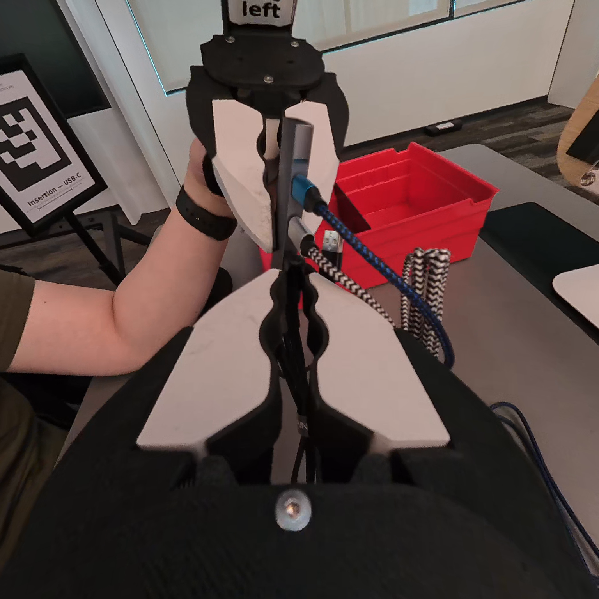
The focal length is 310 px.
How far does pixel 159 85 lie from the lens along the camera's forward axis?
230.7 cm

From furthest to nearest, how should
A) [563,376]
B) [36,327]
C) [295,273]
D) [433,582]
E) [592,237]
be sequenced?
[592,237]
[36,327]
[563,376]
[295,273]
[433,582]

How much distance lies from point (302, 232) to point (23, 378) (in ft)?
1.773

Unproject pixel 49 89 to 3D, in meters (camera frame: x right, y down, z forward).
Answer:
(-0.887, -0.749, 1.092)

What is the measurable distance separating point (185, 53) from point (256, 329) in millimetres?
2941

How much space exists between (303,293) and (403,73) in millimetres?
3081

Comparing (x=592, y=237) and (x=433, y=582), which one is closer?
(x=433, y=582)

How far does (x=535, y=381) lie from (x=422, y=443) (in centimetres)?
31.4

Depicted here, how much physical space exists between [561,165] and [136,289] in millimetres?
468

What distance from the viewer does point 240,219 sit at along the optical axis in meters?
0.155

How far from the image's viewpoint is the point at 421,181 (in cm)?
50.9

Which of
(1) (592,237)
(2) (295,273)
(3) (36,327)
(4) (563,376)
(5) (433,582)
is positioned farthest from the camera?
(1) (592,237)

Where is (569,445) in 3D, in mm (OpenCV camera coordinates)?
(221, 119, 261)

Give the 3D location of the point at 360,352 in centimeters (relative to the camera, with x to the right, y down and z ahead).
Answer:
(1.7, 1.4, 8.7)

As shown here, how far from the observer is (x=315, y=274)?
4.84 inches

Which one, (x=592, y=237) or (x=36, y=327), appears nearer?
(x=36, y=327)

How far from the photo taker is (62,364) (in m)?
0.353

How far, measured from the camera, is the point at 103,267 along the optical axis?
36.19 inches

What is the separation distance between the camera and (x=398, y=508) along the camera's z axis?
0.051 meters

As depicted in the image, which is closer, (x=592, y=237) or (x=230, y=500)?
(x=230, y=500)

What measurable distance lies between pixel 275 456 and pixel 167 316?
18.9 centimetres

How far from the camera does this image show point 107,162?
2.354m

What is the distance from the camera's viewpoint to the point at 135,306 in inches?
13.71
